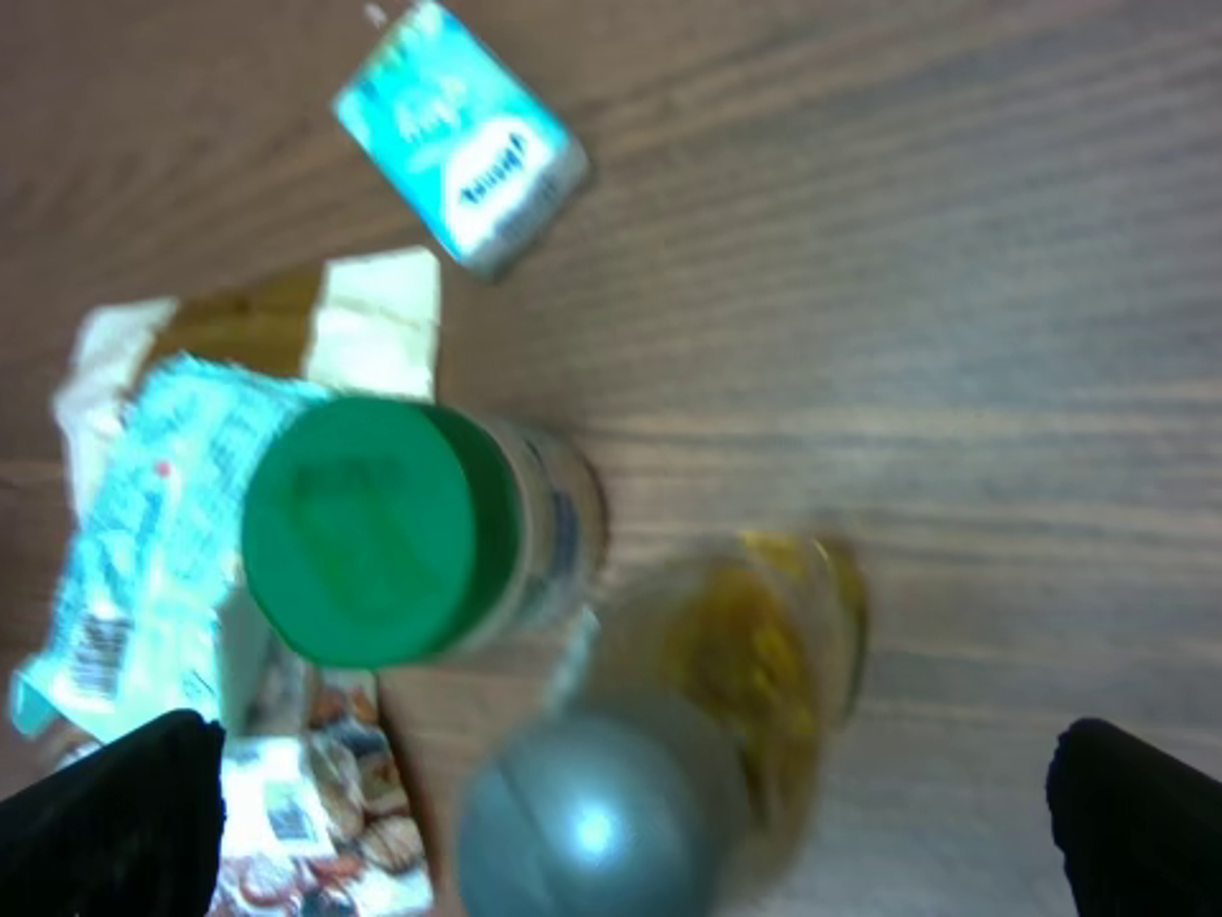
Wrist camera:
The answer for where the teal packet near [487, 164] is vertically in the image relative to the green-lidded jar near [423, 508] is up.
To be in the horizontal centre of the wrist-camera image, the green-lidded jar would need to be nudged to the right.
